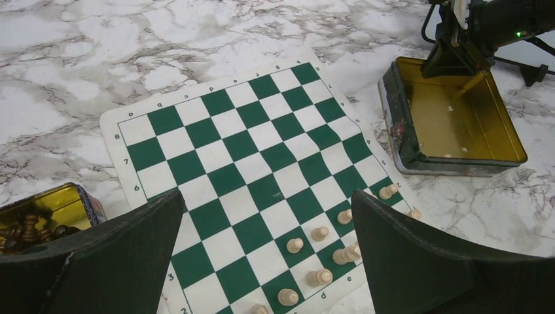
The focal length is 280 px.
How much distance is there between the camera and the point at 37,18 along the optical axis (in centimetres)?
40.6

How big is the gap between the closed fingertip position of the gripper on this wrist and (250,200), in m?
0.202

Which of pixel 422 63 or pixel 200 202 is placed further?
pixel 422 63

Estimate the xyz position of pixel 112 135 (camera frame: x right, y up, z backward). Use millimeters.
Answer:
(-210, 31, -351)

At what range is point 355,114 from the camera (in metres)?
0.431

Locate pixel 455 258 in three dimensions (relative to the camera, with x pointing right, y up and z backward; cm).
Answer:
(3.9, -2.2, -6.3)

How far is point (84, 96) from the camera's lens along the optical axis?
367 millimetres

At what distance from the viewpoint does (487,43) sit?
0.344 metres

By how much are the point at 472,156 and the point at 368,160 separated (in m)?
0.173

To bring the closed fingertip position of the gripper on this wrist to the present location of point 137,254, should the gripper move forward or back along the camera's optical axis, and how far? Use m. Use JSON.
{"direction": "back", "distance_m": 0.049}

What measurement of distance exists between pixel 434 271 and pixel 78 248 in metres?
0.092

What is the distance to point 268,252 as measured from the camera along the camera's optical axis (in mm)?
326

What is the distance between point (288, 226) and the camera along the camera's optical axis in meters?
0.343

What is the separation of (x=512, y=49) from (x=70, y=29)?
73.5 cm

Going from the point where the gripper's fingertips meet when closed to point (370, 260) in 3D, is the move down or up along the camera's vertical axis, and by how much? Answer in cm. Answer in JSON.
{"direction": "down", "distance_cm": 2.4}

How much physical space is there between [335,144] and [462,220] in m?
0.205

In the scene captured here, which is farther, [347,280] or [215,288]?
[347,280]

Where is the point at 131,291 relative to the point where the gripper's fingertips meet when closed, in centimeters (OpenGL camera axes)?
(-4.4, -2.6, 5.3)

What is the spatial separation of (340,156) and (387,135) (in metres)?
0.091

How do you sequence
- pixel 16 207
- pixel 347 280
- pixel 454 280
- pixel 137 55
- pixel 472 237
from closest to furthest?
pixel 454 280 < pixel 16 207 < pixel 347 280 < pixel 472 237 < pixel 137 55

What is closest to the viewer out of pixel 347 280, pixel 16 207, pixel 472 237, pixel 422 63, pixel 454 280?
pixel 454 280

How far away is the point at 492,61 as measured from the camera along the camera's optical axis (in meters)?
0.368

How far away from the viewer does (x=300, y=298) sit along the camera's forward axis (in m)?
0.312

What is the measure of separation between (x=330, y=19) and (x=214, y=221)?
16.27 inches

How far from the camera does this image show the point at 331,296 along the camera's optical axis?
0.318 metres

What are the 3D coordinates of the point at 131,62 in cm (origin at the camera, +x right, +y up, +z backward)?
(-21.2, 14.0, -40.2)

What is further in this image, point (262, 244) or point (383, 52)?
point (383, 52)
